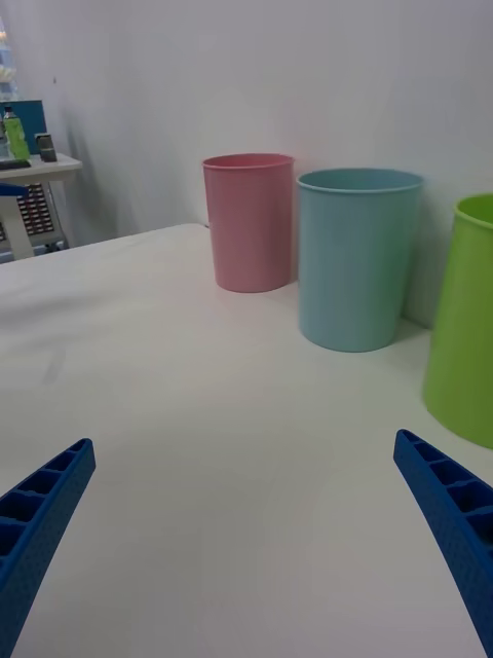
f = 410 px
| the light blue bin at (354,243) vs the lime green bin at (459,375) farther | light blue bin |
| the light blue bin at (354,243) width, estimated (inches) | 5.6 |
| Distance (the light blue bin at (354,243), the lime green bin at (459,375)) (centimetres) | 19.2 |
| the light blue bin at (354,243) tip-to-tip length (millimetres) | 265 |
